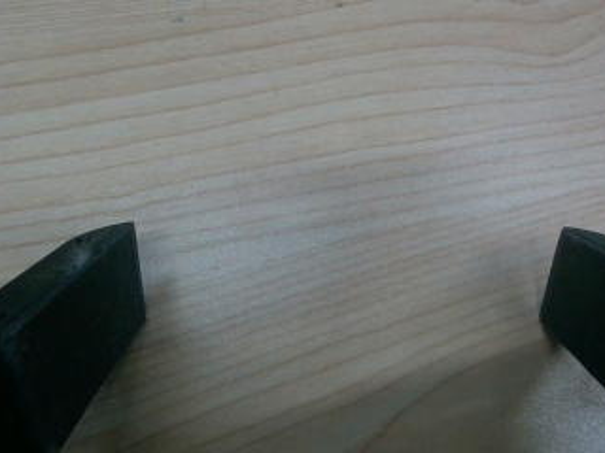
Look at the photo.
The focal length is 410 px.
the pale wood-grain table at [301, 123] camera range (cm): 12.6
nearest to cam (the spot at [598, 180]|the spot at [420, 384]): spot at [420, 384]
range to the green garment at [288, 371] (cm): Not in the image.
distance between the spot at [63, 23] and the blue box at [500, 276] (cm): Not found.
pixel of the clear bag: Can't see any clear bag.
est. distance the spot at [518, 372] to the spot at [384, 414] (cm): 3.4
